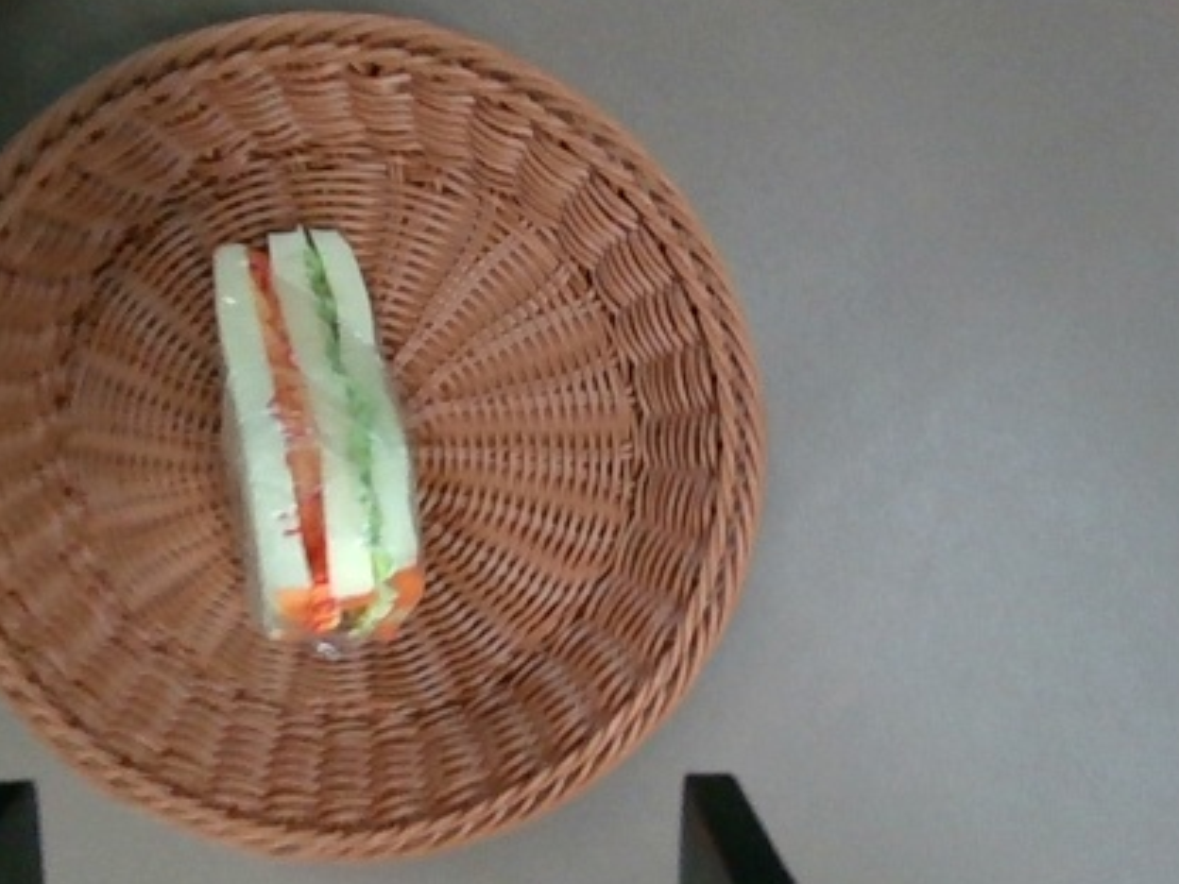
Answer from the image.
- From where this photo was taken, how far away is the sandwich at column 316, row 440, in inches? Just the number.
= 12.9
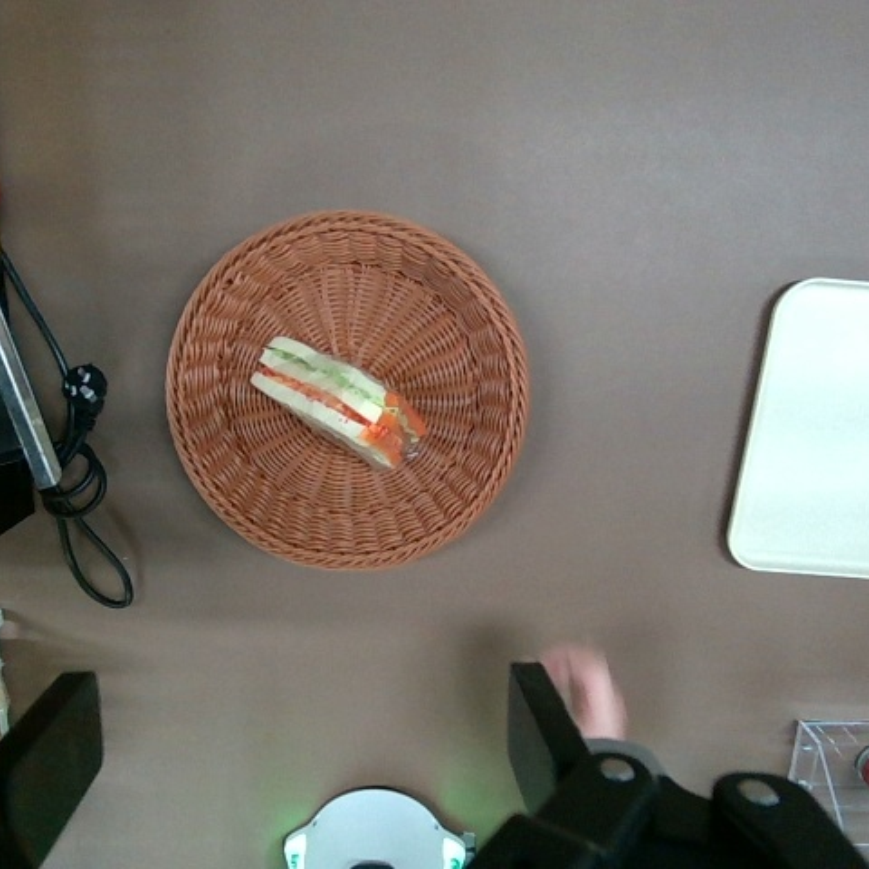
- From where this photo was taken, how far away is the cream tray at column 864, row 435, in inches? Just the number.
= 24.6
